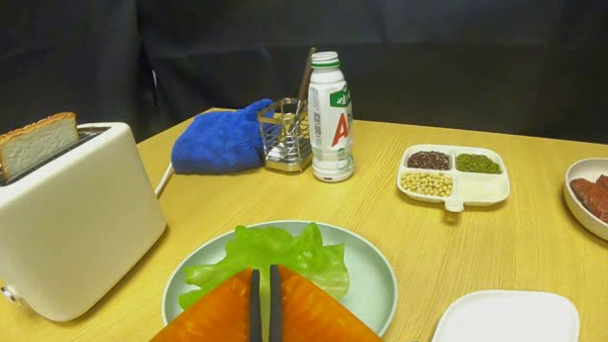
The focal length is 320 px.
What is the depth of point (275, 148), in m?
0.530
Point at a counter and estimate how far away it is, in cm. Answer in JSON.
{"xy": [517, 249], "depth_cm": 25.7}
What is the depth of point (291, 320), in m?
0.097
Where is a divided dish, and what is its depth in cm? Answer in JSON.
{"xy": [454, 174], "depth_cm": 40.4}
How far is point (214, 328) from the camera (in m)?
0.089
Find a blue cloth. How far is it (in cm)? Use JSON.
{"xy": [220, 142], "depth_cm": 53.8}
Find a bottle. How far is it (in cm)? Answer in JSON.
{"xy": [331, 118], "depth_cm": 43.7}
